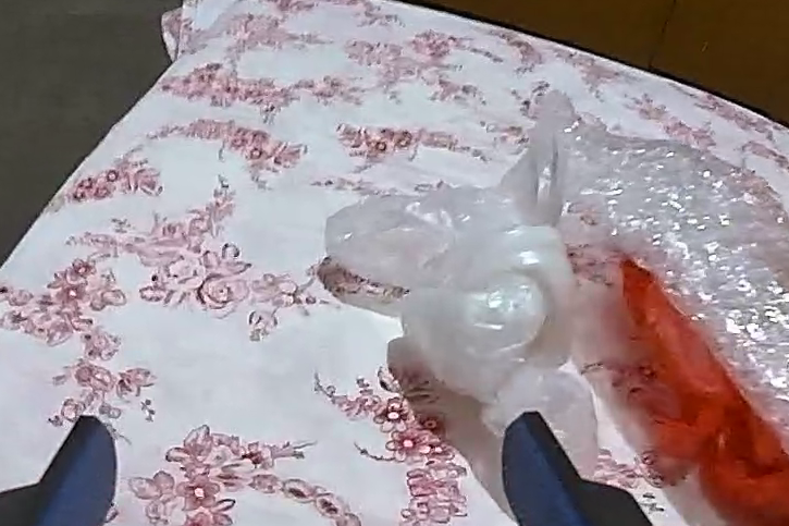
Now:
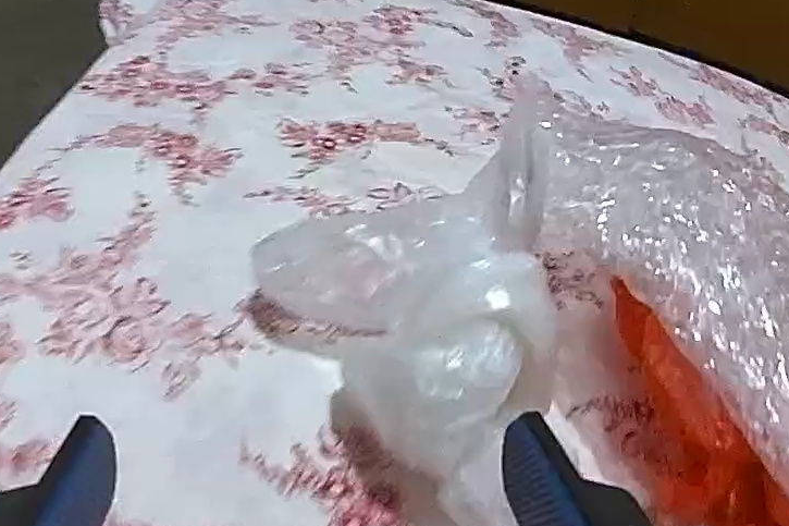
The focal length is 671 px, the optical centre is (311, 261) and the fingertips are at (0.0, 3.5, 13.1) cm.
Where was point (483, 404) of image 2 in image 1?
[519, 336]
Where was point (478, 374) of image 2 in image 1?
[514, 312]
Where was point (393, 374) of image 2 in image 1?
[446, 312]
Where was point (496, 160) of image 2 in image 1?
[524, 161]
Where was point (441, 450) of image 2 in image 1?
[485, 374]
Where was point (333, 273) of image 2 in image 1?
[391, 244]
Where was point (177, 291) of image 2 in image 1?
[258, 255]
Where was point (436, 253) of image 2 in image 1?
[479, 224]
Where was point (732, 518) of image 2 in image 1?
[722, 457]
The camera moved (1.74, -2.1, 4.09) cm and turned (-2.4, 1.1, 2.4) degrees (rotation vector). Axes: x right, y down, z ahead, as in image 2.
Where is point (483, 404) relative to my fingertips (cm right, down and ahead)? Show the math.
In image 1: (519, 336)
Lens distortion: small
With the camera's turn undone = (519, 336) rotated by (2.4, -1.1, -2.4) degrees = (507, 299)
Disparity in y = 299 − 404 = -105 px
Pixels from centre = 299 − 261 = 38 px
Depth = (focal length × move down − pixels from centre × move ahead) / disparity = (671 × (-2.1) − 38 × 4.09) / (-105) = (-1409.1 − 155.42) / (-105) = -1564.52 / (-105) = 14.9 cm
Right of the camera ≈ 4.0 cm
Down from the camera ≈ 3.3 cm
Offset = (right, down, depth) − fingertips = (4.0, 3.3, 14.9) − (0.0, 3.5, 13.1) = (4.0, -0.2, 1.8) cm
Would closing now pinch that exact spot? no
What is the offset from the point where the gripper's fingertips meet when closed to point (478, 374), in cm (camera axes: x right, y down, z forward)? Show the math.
In image 1: (514, 312)
Lens distortion: small
With the camera's turn undone = (514, 312) rotated by (2.4, -1.1, -2.4) degrees = (501, 275)
Disparity in y = 275 − 374 = -99 px
Pixels from centre = 275 − 261 = 14 px
Depth = (focal length × move down − pixels from centre × move ahead) / disparity = (671 × (-2.1) − 14 × 4.09) / (-99) = (-1409.1 − 57.26) / (-99) = -1466.36 / (-99) = 14.8 cm
Right of the camera ≈ 3.8 cm
Down from the camera ≈ 2.6 cm
Offset = (right, down, depth) − fingertips = (3.8, 2.6, 14.8) − (0.0, 3.5, 13.1) = (3.8, -0.9, 1.7) cm
Would closing now pinch that exact spot? no
